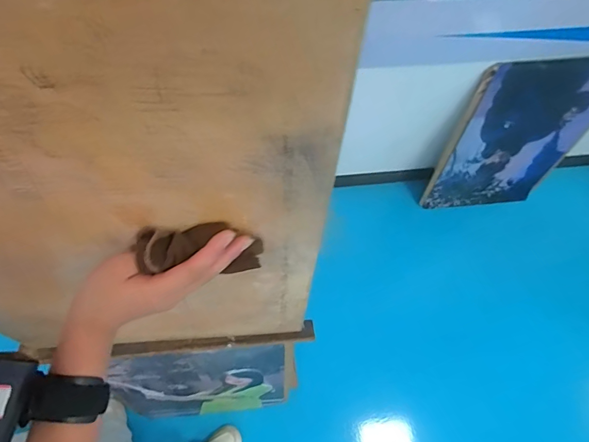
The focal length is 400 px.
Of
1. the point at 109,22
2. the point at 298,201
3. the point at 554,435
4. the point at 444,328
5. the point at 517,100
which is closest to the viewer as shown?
the point at 109,22

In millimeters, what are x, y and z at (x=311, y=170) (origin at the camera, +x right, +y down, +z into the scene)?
(12, -37, 298)

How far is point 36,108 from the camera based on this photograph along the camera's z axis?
22.7 centimetres

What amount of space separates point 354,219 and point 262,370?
51.39 inches

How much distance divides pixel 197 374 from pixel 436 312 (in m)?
1.428

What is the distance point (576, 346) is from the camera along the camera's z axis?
1694 millimetres

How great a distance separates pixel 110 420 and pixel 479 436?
1.433 meters

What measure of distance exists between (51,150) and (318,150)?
0.573 ft

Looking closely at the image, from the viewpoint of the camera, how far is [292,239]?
38.9 cm

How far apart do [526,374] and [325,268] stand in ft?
3.362

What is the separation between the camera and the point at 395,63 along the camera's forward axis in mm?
977

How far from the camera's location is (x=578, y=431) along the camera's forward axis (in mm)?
1561

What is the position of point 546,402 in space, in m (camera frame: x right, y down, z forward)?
(1.066, 0.769, 1.677)

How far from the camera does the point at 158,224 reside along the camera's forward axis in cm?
34.1

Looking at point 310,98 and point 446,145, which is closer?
point 310,98

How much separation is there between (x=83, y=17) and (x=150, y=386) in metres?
0.893

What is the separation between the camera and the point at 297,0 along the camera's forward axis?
190 mm

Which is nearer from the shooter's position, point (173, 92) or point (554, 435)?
point (173, 92)

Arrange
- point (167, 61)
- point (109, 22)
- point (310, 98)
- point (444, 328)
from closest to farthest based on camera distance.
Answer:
point (109, 22)
point (167, 61)
point (310, 98)
point (444, 328)

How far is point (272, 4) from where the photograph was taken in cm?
19.1

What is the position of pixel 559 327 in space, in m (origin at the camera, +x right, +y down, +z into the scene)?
(1.142, 0.461, 1.732)

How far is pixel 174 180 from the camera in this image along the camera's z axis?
29.3 centimetres

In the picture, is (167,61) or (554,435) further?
(554,435)
